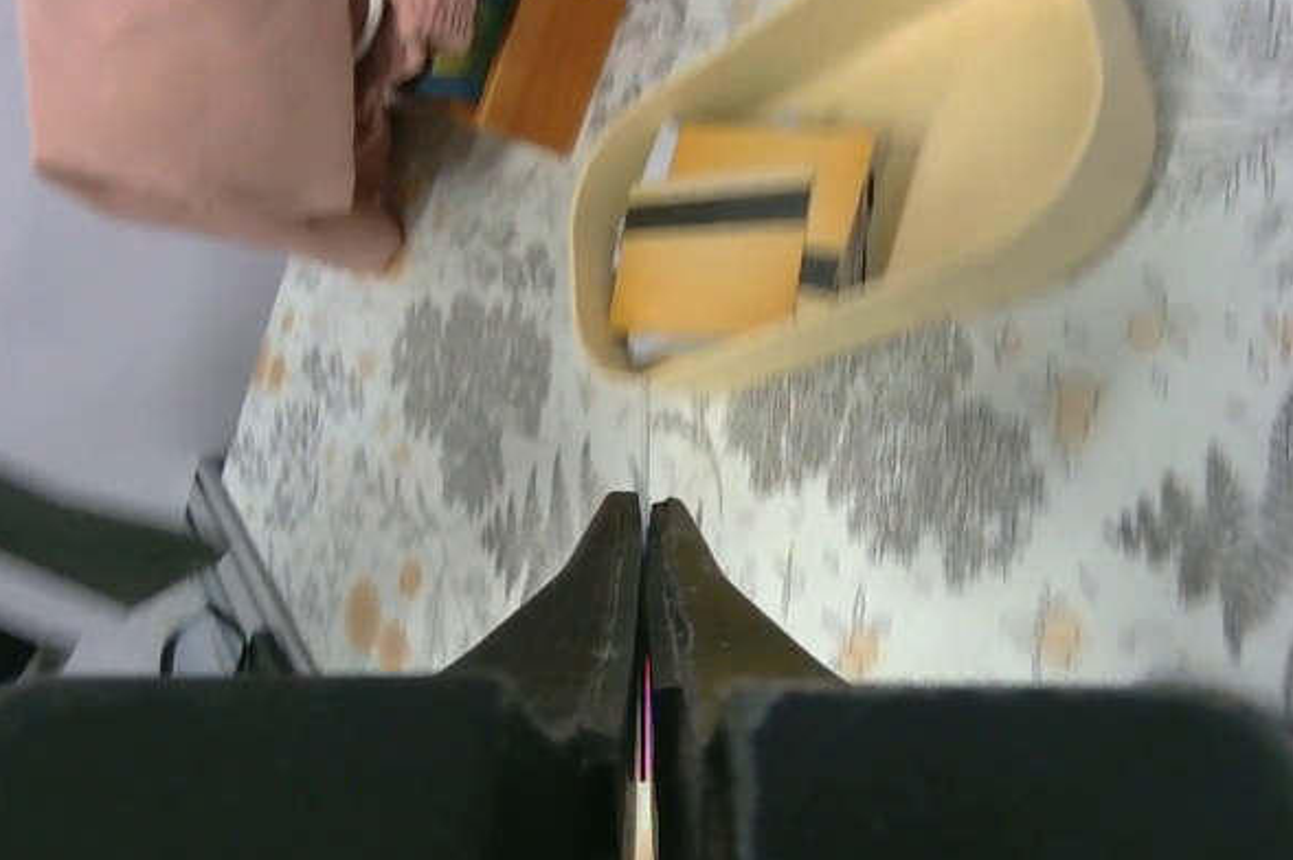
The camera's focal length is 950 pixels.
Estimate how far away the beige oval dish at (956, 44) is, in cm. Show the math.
Actual size ≈ 18.7 cm
Edge pixels: (593, 364), (1125, 5)
Apparent size = √((1125 - 593)² + (364 - 5)²) = 642 px
Depth = focal length · actual size / apparent size = 950 · 18.7 / 642 = 27.7 cm
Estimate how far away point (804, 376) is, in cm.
31.3
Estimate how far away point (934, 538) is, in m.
0.270
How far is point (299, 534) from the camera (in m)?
0.591
